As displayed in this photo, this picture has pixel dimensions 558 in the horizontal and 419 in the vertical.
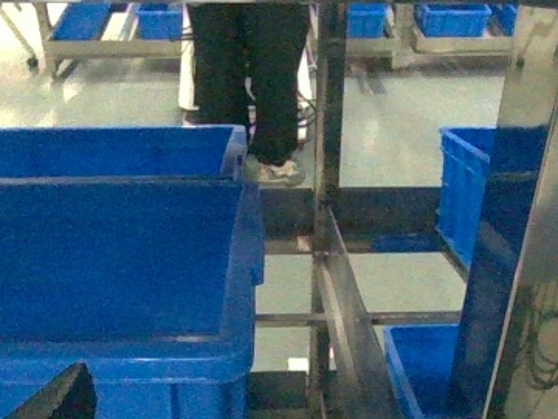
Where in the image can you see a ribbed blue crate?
[25,245]

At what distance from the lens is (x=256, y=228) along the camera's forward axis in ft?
1.643

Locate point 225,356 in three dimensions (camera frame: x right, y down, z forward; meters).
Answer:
(-0.025, 0.071, 0.301)

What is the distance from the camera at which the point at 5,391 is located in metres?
0.323

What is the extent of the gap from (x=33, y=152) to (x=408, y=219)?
23.19 inches

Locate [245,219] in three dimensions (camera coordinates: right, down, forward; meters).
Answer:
(-0.027, 0.009, 0.519)

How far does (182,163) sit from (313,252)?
0.798 feet

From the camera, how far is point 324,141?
969mm

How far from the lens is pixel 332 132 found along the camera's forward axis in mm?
962

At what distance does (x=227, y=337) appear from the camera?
1.036ft

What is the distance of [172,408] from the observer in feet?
1.069

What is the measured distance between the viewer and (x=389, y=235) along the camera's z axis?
1021 mm

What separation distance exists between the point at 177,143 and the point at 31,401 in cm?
86.4

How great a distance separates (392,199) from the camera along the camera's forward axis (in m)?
1.044
